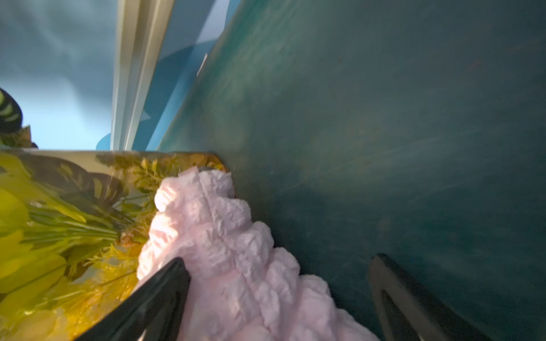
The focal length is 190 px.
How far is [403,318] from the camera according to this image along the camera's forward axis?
0.243 ft

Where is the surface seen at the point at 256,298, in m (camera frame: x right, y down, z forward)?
(-0.008, 0.064, 0.095)

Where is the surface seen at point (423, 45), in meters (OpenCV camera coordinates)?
(0.068, -0.048, 0.086)

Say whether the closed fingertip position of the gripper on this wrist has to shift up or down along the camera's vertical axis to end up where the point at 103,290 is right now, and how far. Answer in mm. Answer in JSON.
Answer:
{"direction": "down", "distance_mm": 41}

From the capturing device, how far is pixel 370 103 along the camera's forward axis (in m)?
0.105

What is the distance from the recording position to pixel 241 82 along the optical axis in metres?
0.194

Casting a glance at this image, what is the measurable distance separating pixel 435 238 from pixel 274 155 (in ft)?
0.369

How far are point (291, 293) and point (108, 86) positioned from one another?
1.220 ft

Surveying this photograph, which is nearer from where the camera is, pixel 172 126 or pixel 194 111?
pixel 194 111

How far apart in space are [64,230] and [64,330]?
64 mm

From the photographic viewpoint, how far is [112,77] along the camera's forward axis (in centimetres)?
27.9

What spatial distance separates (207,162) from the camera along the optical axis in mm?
217

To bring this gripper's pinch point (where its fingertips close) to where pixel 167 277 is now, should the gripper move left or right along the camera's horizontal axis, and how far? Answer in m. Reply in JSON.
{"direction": "left", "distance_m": 0.048}

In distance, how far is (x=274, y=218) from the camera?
168mm

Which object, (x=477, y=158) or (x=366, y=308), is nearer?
(x=477, y=158)

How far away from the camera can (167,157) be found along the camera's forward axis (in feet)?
0.652

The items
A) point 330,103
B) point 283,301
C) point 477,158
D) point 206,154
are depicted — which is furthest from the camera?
point 206,154

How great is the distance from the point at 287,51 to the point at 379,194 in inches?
4.48

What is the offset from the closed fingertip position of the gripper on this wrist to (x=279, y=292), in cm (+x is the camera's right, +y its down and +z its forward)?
(-0.2, 1.4, 0.6)

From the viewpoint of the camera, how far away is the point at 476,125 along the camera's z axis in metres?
0.075

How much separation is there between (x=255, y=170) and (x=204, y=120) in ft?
0.424

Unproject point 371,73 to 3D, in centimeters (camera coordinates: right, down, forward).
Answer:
(5.3, -4.3, 10.3)

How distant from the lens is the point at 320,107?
128 mm

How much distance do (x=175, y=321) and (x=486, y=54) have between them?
0.163 m

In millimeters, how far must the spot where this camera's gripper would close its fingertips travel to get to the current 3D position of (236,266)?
26

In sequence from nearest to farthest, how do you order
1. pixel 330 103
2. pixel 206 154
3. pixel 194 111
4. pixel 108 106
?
pixel 330 103
pixel 206 154
pixel 194 111
pixel 108 106

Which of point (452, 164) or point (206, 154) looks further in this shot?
point (206, 154)
